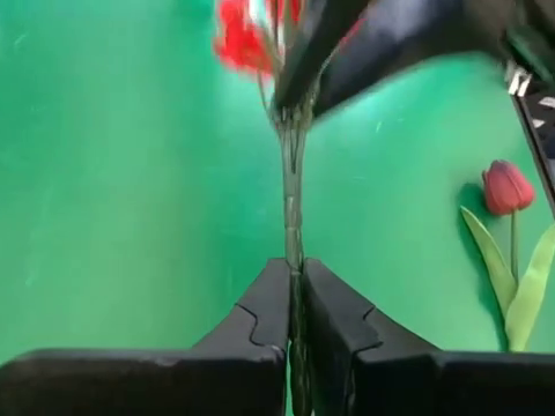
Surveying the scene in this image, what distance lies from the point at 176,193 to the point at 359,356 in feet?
0.716

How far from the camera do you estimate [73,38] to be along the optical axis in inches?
11.47

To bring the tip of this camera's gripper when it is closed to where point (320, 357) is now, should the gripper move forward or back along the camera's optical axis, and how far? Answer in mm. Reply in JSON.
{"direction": "back", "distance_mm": 33}

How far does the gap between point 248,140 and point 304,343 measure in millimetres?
224

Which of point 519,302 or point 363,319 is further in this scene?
point 519,302

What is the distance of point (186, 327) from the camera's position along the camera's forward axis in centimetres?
21.9

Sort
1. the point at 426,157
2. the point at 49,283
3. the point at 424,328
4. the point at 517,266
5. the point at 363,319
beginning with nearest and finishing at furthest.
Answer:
the point at 363,319 < the point at 49,283 < the point at 424,328 < the point at 517,266 < the point at 426,157

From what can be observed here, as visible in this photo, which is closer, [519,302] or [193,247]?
[193,247]

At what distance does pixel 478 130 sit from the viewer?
37.9 centimetres

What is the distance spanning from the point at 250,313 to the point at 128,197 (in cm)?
20.1

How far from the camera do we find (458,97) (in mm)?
394

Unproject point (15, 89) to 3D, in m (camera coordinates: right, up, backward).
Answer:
(-0.187, 0.084, -0.257)

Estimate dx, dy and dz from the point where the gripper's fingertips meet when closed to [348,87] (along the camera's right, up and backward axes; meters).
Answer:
(0.023, 0.069, -0.042)

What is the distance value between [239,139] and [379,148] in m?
0.124

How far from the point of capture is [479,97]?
40.4 cm

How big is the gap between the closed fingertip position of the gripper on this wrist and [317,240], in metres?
0.163

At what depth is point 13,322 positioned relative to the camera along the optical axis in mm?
195

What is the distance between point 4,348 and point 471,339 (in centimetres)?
29.4

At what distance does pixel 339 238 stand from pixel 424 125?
0.160m

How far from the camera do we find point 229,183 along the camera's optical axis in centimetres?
27.2

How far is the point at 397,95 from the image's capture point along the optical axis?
0.369 metres

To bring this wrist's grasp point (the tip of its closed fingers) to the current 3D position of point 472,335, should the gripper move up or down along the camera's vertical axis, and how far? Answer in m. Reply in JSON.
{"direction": "down", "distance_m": 0.071}

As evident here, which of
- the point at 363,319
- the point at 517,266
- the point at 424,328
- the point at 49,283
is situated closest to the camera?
the point at 363,319

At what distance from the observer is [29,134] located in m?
0.245

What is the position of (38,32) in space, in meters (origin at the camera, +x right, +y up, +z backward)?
(-0.188, 0.138, -0.284)

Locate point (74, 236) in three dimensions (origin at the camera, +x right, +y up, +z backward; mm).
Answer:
(-125, -18, -224)

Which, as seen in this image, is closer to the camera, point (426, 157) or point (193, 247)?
point (193, 247)
